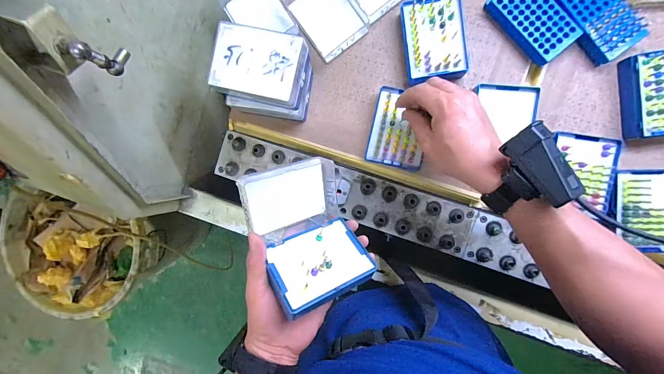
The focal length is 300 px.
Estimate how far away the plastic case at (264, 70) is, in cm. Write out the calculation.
Endpoints: (213, 50), (304, 69)
Real size ≈ 11.7 cm
Size in the image = sqrt((304 - 213)^2 + (69 - 50)^2) = 93 px
Distance from the camera = focal length * real size / size in the image = 300 * 11.7 / 93 = 37.7 cm
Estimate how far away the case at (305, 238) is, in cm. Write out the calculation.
Endpoints: (278, 167), (333, 299)
Real size ≈ 15.9 cm
Size in the image = sqrt((333 - 278)^2 + (299 - 167)^2) = 143 px
Distance from the camera = focal length * real size / size in the image = 300 * 15.9 / 143 = 33.4 cm
